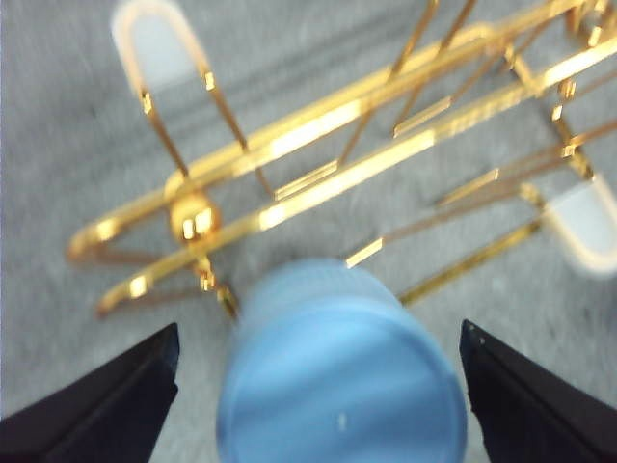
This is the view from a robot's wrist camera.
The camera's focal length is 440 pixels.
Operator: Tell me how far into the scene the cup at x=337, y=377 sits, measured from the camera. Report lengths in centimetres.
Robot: around 9.9 centimetres
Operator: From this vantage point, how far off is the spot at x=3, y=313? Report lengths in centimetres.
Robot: around 23.8 centimetres
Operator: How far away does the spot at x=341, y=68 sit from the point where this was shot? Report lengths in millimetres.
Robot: around 274 millimetres
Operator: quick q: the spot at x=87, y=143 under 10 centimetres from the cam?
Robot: no
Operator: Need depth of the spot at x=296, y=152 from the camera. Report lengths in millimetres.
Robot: around 263 millimetres
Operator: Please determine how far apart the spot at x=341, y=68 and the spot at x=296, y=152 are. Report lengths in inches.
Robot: around 2.4 inches
